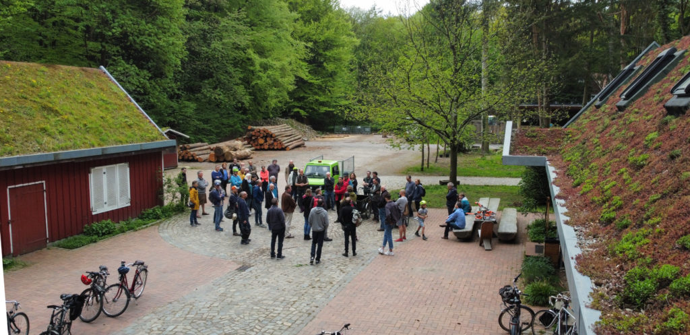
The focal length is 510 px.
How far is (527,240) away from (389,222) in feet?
14.7

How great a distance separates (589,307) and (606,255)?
1.23 meters

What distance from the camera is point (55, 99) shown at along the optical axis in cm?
1594

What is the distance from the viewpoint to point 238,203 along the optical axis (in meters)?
14.6

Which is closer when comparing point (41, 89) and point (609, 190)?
point (609, 190)

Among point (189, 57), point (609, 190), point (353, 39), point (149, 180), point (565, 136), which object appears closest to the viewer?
point (609, 190)

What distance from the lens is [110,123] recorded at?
1702 cm

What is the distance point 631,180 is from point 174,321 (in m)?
8.12

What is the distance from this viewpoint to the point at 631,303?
4.54 m

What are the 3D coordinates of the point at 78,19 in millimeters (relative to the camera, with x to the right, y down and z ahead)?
(-14947, -8276, 28391)

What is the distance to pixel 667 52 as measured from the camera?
13.3 meters

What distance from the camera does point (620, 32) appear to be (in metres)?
32.5

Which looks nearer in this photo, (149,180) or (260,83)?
(149,180)

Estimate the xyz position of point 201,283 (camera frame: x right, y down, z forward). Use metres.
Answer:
(-3.31, 2.68, 11.70)

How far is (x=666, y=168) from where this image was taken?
254 inches

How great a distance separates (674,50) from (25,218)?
1783 cm

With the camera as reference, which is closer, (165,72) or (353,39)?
(165,72)

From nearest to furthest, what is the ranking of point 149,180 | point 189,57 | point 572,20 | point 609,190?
point 609,190 < point 149,180 < point 572,20 < point 189,57

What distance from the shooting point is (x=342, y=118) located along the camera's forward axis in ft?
212

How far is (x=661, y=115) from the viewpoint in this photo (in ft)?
28.3

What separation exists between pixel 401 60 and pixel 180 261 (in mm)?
16787

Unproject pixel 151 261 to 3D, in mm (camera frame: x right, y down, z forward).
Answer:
(-5107, 2469, 13344)

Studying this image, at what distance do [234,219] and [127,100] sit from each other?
7.47 meters
